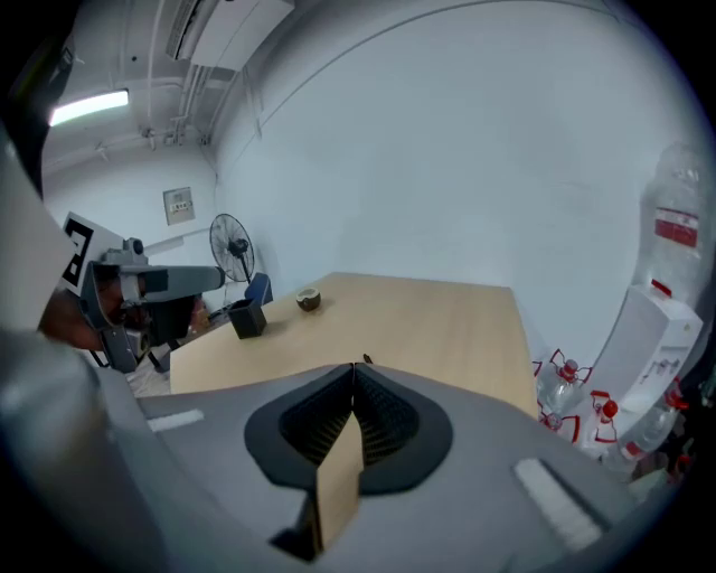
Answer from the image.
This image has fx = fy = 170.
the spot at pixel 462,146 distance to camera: 49.7 cm
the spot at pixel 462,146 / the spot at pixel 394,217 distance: 44.4 cm
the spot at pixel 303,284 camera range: 149.3 cm
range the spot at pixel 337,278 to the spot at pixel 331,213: 41.8 cm
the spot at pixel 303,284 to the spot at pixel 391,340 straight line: 118.4 cm
